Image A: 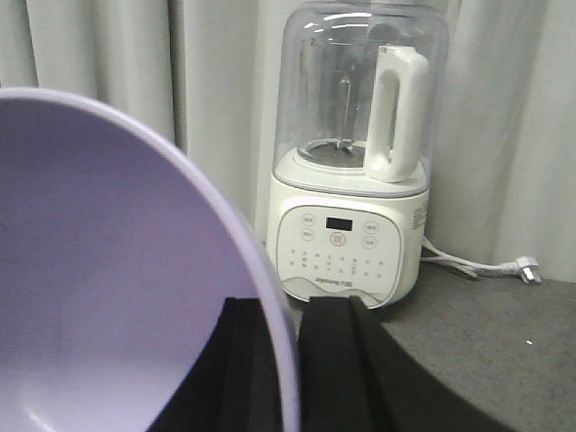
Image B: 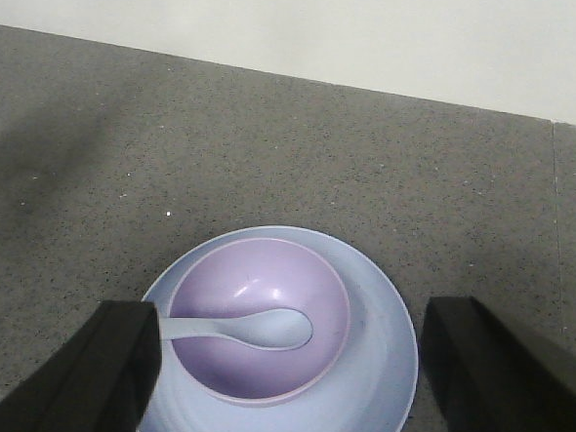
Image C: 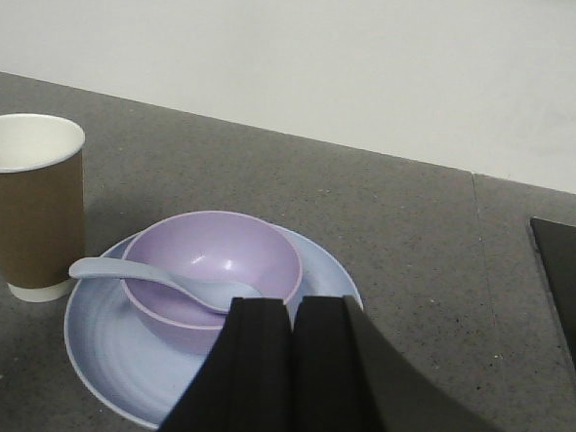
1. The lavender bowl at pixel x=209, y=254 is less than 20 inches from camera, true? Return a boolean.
true
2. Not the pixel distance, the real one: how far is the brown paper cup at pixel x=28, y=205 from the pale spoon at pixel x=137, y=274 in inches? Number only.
3.5
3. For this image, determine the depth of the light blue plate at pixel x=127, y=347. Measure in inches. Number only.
13.9
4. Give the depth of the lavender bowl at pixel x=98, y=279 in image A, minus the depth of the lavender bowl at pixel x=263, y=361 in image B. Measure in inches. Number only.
-8.6
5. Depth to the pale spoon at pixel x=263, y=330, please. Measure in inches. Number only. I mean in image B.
15.2
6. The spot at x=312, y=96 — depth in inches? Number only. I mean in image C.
26.6
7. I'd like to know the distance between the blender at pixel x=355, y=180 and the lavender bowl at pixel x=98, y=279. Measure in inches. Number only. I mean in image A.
17.3
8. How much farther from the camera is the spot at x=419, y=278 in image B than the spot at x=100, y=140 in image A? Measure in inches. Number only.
12.4
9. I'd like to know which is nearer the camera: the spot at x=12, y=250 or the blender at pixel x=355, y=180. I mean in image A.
spot at x=12, y=250
